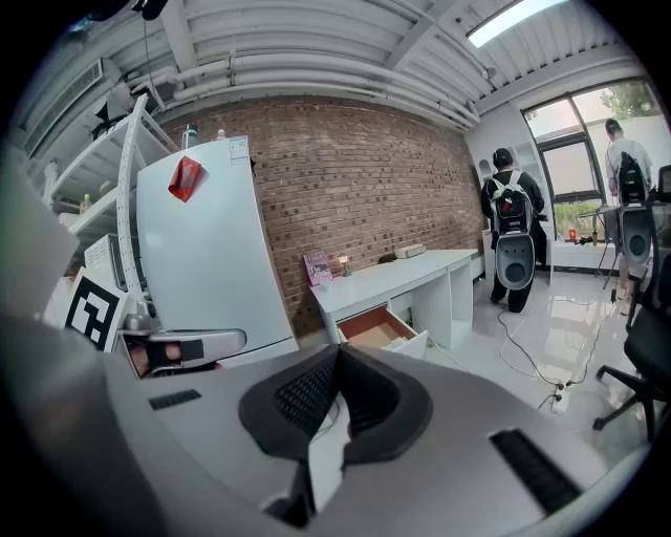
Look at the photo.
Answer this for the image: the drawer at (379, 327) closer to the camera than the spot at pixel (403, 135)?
Yes.
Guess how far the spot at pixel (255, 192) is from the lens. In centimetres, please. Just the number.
51.6
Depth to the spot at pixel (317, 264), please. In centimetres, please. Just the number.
116.0
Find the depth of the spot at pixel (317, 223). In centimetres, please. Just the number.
120.8
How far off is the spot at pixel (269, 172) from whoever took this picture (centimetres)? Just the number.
105.9
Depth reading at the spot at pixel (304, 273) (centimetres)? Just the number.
119.1
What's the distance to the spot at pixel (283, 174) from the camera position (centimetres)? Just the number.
109.6
